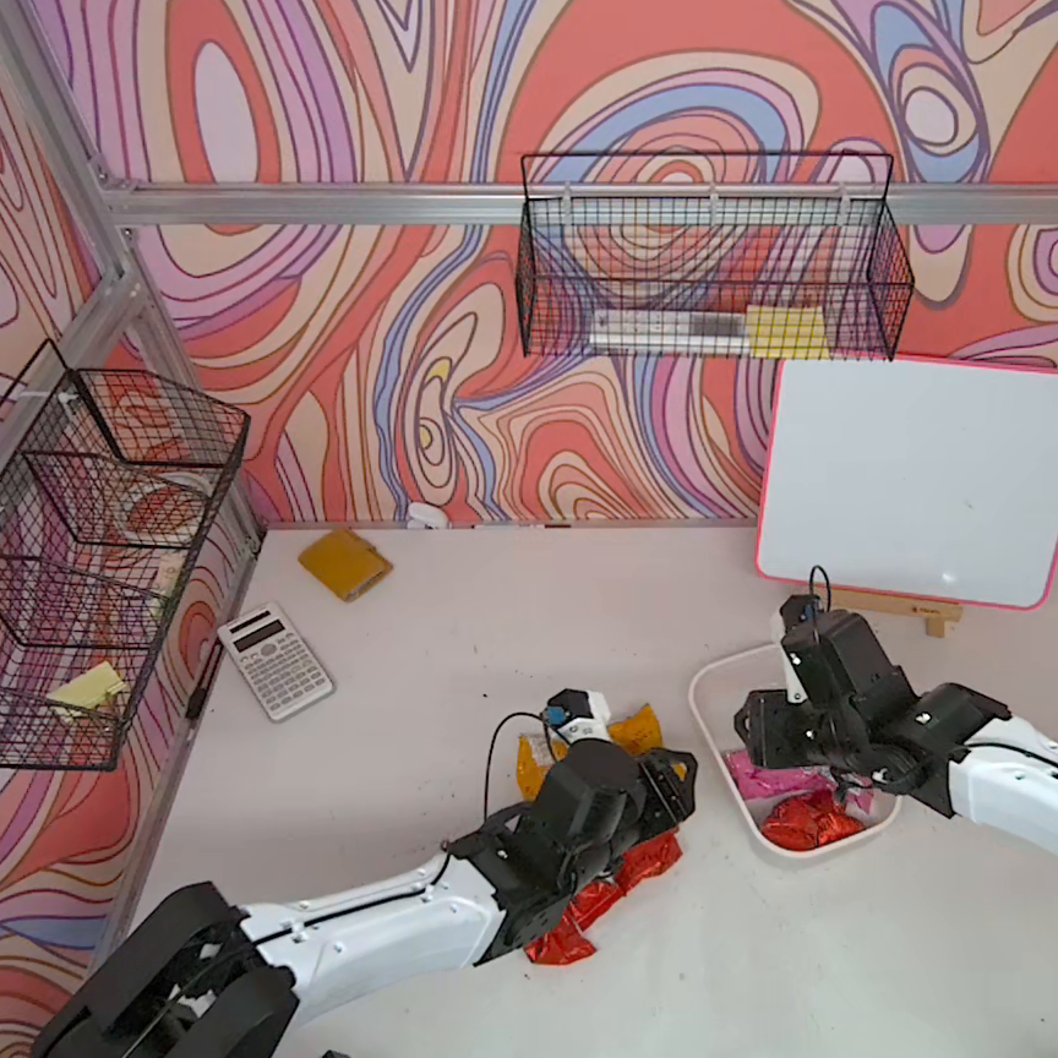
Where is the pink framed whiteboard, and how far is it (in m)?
(923, 481), 1.027 m
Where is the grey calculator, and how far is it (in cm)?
(272, 658), 106.9 cm
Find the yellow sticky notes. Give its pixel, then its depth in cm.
(779, 331), 83.6 cm
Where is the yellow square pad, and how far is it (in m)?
(349, 565), 1.180 m
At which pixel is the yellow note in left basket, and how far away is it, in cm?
(97, 687), 72.5 cm
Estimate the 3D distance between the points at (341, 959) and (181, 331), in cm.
82.4
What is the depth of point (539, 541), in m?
1.241
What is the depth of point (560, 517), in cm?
125.9
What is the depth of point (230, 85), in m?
0.839
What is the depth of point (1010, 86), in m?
0.855
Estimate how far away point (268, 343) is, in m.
1.052
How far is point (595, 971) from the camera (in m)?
0.859
